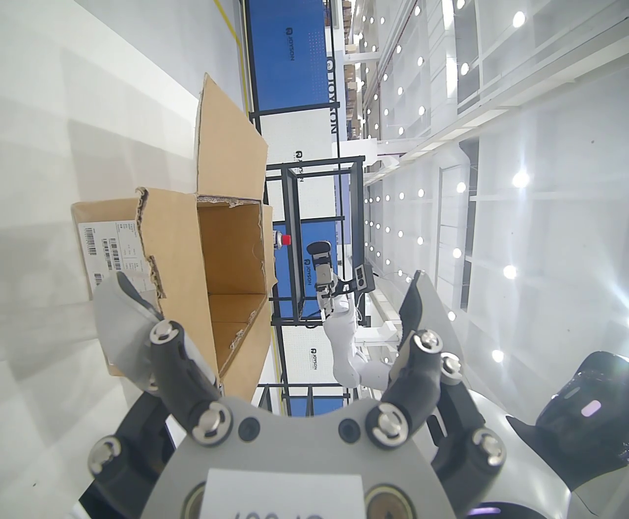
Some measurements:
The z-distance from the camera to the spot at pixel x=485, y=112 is 382.5 cm.
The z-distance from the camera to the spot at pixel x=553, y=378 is 340.2 cm.
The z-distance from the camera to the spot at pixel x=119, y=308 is 8.0 cm.
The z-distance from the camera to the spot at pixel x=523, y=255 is 388.2 cm.
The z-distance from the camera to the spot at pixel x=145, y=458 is 6.9 cm.
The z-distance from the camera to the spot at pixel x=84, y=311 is 28.1 cm.
